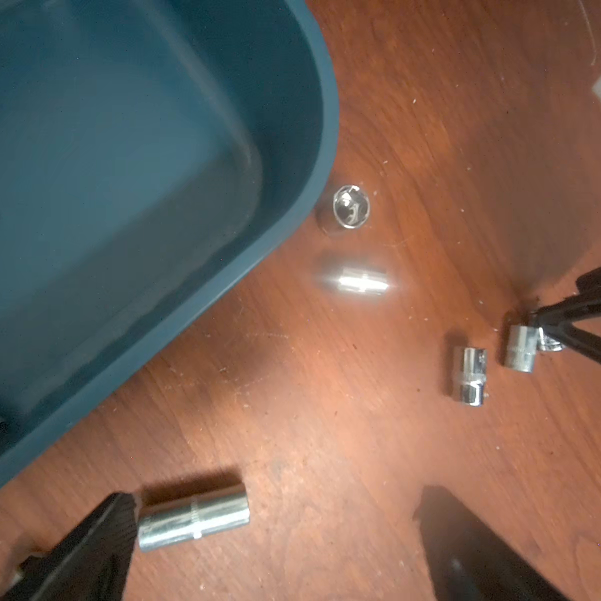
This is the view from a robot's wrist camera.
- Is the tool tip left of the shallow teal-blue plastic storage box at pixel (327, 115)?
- Yes.
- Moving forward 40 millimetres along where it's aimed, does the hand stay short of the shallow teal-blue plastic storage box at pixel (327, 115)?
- Yes.
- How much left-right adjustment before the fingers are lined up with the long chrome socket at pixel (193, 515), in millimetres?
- Looks like 39 millimetres left.
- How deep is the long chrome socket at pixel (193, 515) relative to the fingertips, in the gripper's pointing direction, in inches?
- About 1.2 inches.
